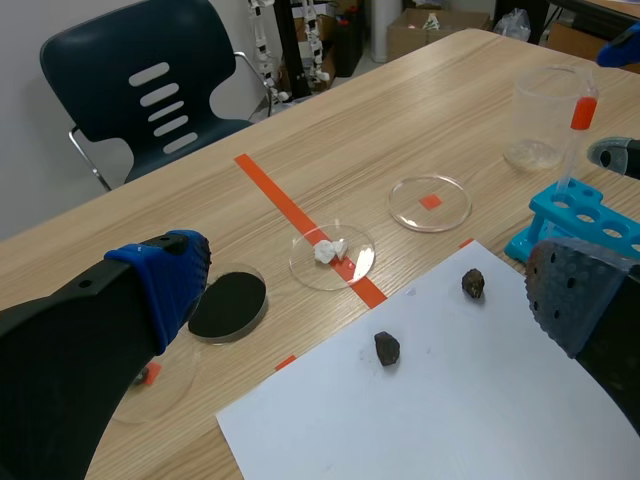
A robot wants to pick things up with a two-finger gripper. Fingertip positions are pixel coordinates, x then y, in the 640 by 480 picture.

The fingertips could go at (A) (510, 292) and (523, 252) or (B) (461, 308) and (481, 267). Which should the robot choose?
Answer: B

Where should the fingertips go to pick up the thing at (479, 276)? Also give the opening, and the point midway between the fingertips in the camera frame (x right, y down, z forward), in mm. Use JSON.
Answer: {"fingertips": [[450, 291], [491, 285]], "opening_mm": 38, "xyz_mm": [136, 38, 361]}

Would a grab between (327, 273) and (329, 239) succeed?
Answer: Yes

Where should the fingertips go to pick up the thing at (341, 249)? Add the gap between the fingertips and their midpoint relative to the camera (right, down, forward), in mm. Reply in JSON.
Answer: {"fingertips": [[325, 230], [334, 282]], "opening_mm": 73, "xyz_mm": [7, 8, 413]}

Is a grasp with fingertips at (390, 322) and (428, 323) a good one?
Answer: No

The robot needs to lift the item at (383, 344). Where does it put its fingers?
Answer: [[363, 353], [411, 349]]

